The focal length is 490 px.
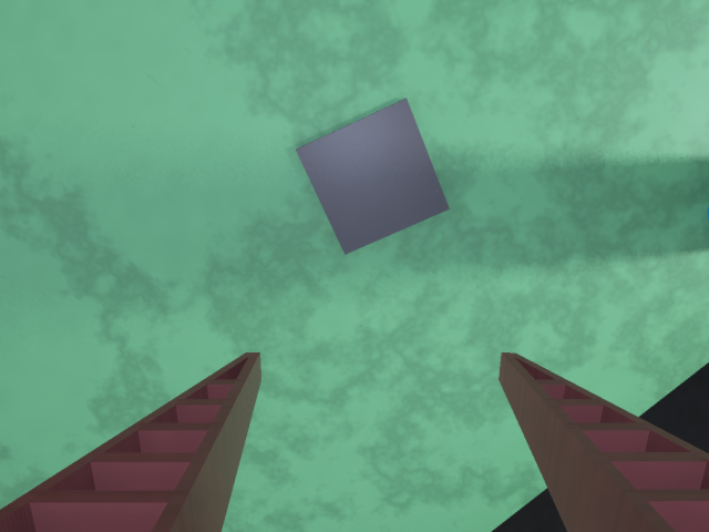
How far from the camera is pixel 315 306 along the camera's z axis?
443mm

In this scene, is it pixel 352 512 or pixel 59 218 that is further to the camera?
pixel 352 512

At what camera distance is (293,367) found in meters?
0.461

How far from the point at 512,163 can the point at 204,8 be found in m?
0.268

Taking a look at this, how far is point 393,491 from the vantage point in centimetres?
50.8

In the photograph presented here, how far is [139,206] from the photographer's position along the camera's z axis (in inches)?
16.19

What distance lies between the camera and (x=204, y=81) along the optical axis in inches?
15.08

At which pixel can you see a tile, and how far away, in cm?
(373, 176), 40.3 cm

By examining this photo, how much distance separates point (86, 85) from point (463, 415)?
0.435 m

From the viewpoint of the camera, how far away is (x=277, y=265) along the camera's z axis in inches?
16.94

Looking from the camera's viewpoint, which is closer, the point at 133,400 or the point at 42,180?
the point at 42,180

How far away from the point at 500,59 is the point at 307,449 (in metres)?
0.392

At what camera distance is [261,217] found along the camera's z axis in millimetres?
417

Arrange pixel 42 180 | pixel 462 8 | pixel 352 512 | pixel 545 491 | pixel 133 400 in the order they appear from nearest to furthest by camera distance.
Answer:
pixel 462 8, pixel 42 180, pixel 133 400, pixel 352 512, pixel 545 491

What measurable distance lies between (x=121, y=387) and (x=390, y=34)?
389 millimetres

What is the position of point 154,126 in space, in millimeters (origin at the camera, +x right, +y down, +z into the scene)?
(-159, -110, 392)

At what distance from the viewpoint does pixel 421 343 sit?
1.501ft

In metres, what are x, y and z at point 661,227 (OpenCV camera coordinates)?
(0.268, -0.033, 0.430)
